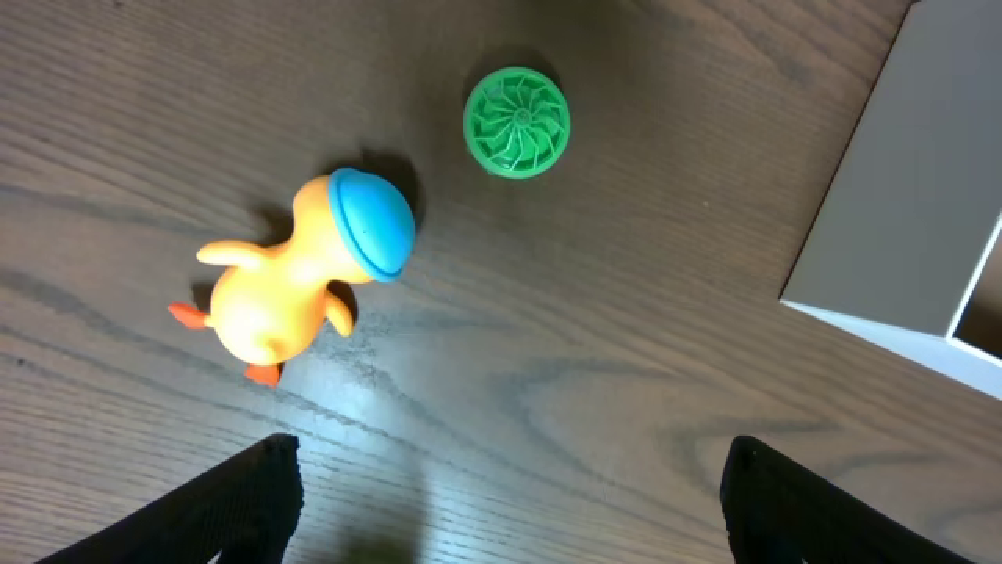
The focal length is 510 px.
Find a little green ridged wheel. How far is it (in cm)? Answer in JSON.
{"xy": [517, 121], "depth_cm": 23.8}
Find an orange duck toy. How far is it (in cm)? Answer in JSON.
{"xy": [282, 298], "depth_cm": 22.2}
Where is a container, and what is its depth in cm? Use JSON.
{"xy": [918, 187], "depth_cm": 21.4}
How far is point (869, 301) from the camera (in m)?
0.223
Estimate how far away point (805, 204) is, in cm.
29.5
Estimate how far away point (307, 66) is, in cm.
24.8
